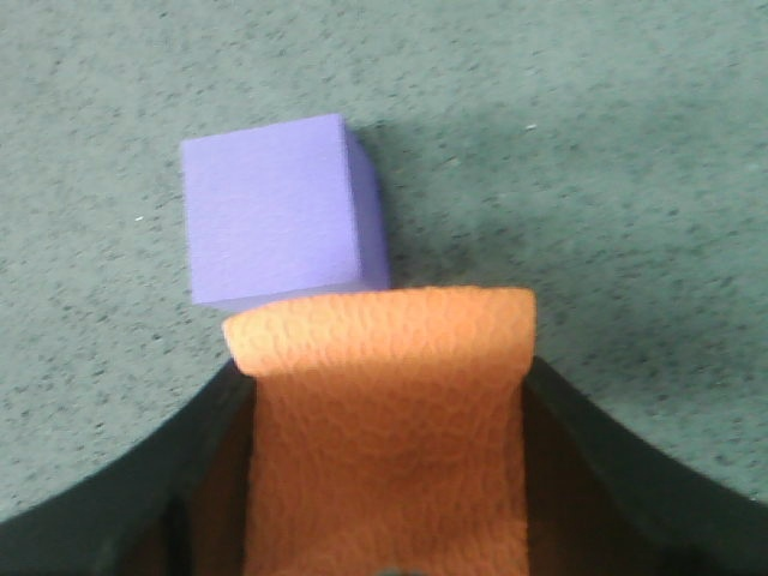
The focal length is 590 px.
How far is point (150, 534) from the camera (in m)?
0.063
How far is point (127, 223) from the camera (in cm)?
28.0
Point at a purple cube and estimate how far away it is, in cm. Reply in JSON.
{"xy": [283, 215], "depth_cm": 20.2}
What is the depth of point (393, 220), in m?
0.255
